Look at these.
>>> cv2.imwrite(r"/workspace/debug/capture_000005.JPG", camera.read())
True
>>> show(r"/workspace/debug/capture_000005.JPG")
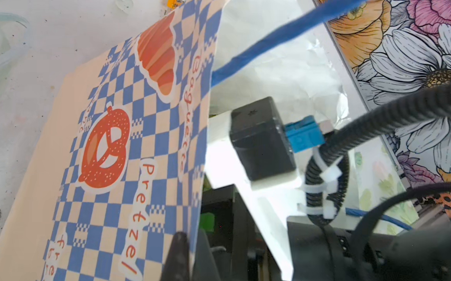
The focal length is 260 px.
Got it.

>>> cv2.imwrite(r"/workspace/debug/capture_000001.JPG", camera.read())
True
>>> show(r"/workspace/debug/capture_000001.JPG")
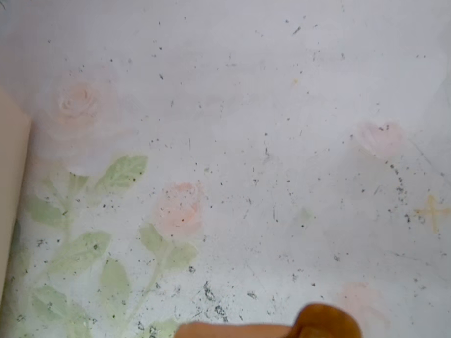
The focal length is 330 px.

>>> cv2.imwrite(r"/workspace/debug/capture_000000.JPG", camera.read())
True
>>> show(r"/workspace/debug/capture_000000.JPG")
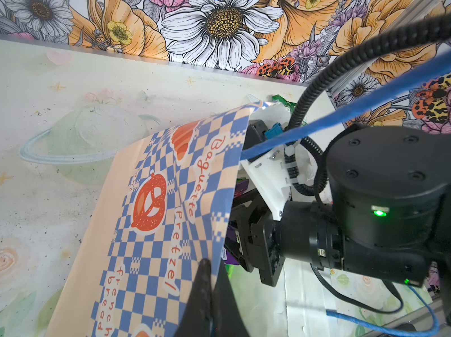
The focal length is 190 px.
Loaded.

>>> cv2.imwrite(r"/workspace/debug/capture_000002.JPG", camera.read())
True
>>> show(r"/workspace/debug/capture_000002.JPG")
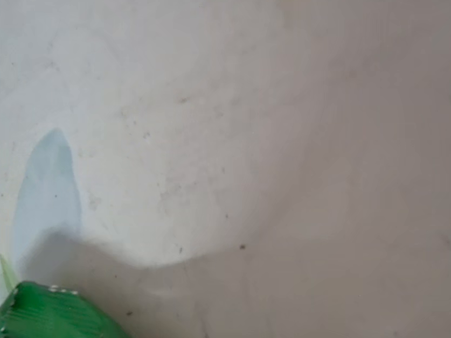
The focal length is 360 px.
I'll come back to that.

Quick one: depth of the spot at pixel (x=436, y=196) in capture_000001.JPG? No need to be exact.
0.25 meters

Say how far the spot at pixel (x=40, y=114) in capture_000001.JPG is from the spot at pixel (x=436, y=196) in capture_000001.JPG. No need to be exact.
0.36 meters

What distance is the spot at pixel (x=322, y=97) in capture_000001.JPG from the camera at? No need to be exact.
0.29 meters

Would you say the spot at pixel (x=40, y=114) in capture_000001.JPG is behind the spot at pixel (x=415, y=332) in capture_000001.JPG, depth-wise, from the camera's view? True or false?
true

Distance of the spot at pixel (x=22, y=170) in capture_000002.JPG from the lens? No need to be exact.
0.14 meters

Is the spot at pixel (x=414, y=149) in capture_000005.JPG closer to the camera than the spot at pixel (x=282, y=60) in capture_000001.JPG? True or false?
false

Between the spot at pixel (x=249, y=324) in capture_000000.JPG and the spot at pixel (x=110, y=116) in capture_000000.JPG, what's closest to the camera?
the spot at pixel (x=249, y=324) in capture_000000.JPG

